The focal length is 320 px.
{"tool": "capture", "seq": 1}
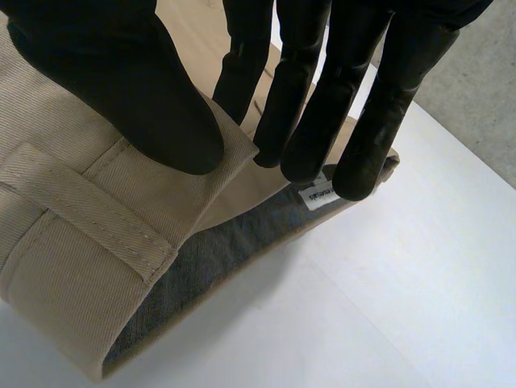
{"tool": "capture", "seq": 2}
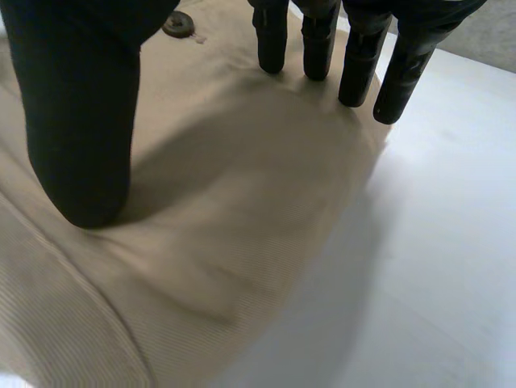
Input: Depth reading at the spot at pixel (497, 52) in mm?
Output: about 500 mm
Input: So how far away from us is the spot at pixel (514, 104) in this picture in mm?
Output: about 389 mm
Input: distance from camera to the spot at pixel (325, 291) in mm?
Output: about 221 mm
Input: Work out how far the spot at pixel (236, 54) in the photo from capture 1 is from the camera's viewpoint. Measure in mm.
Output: about 145 mm
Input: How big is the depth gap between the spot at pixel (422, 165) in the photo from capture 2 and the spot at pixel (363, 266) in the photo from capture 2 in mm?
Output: about 70 mm
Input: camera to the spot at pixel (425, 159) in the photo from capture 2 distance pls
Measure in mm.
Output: about 310 mm
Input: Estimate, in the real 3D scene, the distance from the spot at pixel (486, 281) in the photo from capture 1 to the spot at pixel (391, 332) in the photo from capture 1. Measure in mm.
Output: about 171 mm
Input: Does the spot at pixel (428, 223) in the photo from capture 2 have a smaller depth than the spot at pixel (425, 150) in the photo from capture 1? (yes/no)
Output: yes
